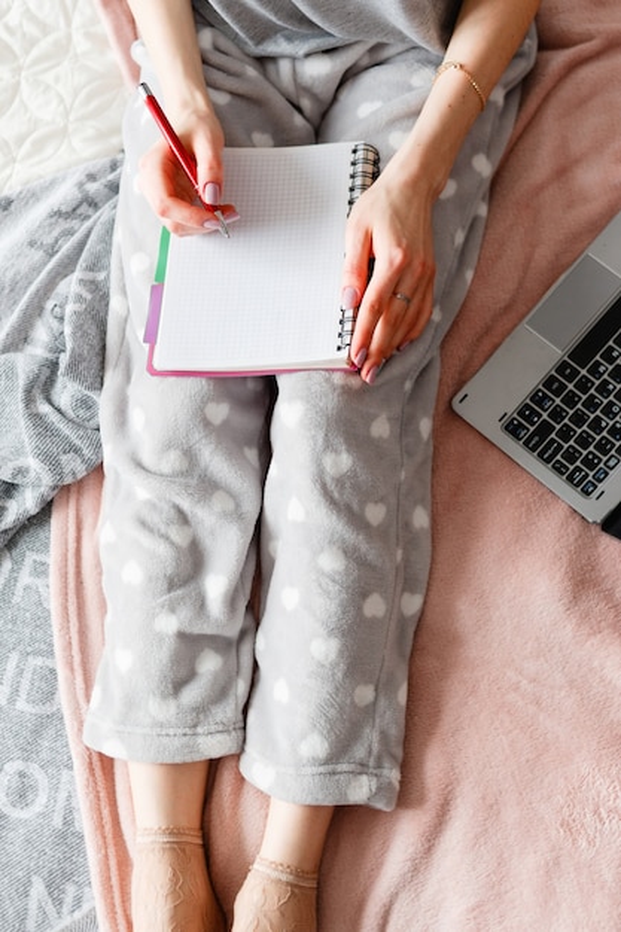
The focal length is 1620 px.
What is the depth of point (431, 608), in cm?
147.4
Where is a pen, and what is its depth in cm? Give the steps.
Position in the image: (179, 149)
Endpoints: (140, 84), (228, 235)
Size in pixels = sqrt((228 - 140)^2 + (235 - 84)^2) = 175 px
Physical size: about 15.6 cm
Depth = focal length * physical size / size in pixels = 1620 * 15.6 / 175 = 144.4 cm
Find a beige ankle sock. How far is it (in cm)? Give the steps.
Position in the image: (173, 883)
Endpoints: (158, 828), (185, 931)
Size in pixels = sqrt((185 - 158)^2 + (931 - 828)^2) = 106 px
Physical size: about 9.2 cm
Depth = focal length * physical size / size in pixels = 1620 * 9.2 / 106 = 140.6 cm
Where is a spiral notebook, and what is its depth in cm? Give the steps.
Position in the image: (264, 268)
Endpoints: (192, 372), (350, 143)
Size in pixels = sqrt((350 - 192)^2 + (372 - 143)^2) = 278 px
Physical size: about 25.3 cm
Depth = focal length * physical size / size in pixels = 1620 * 25.3 / 278 = 147.4 cm
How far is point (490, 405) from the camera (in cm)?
152.1
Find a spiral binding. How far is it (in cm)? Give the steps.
Position in the image: (356, 188)
Endpoints: (343, 350), (365, 143)
Size in pixels = sqrt((365 - 343)^2 + (350 - 143)^2) = 208 px
Physical size: about 19.2 cm
Depth = focal length * physical size / size in pixels = 1620 * 19.2 / 208 = 149.5 cm
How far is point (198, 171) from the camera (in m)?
1.450
